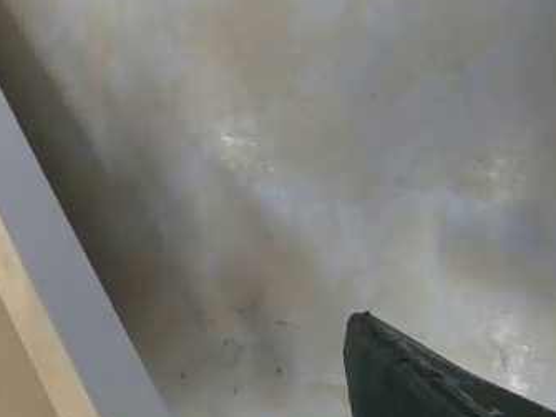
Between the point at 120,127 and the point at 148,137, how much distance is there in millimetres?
11

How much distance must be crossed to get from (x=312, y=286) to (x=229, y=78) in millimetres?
60

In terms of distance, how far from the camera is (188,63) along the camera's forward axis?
19.7cm

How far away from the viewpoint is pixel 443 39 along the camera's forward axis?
6.49 inches

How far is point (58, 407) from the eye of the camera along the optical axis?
0.565 feet

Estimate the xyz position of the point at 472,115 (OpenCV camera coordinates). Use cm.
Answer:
(4.2, -2.0, 16.6)

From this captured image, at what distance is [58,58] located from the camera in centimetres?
21.9

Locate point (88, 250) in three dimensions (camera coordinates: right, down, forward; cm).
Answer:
(-6.3, 1.4, 23.3)

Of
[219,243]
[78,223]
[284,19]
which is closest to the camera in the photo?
[284,19]

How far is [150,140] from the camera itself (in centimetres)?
21.0

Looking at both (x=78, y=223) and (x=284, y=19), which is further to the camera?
(x=78, y=223)

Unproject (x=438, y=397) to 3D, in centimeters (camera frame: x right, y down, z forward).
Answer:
(2.2, 2.6, 10.4)

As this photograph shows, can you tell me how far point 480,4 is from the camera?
16.0cm

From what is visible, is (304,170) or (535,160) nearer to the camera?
(535,160)

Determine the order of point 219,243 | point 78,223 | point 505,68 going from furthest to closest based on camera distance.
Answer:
point 78,223
point 219,243
point 505,68

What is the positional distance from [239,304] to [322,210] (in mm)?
40

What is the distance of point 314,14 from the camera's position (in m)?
0.177

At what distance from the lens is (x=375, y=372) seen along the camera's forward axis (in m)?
0.132

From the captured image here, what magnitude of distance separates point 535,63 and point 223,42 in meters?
0.076

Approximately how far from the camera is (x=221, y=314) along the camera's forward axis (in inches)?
8.37

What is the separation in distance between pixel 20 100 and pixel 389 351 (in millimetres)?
161

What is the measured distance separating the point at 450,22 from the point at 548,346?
0.075m

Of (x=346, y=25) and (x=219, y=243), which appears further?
(x=219, y=243)
